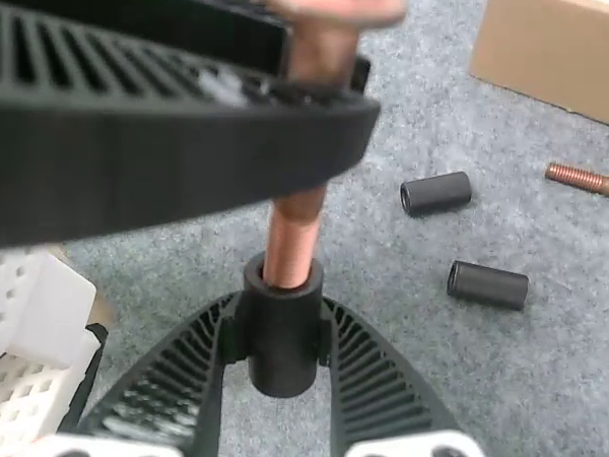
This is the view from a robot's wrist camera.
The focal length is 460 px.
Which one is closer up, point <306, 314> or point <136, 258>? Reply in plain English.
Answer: Of the two, point <306, 314> and point <136, 258>, the one nearest the camera is point <306, 314>.
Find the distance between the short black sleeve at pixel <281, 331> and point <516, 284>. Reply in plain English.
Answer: The real-world distance between the short black sleeve at pixel <281, 331> and point <516, 284> is approximately 14.5 cm.
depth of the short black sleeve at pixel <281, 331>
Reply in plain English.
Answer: The image puts the short black sleeve at pixel <281, 331> at a depth of 11.2 cm.
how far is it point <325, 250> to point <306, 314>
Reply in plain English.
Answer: The real-world distance between point <325, 250> and point <306, 314> is approximately 13.5 cm.
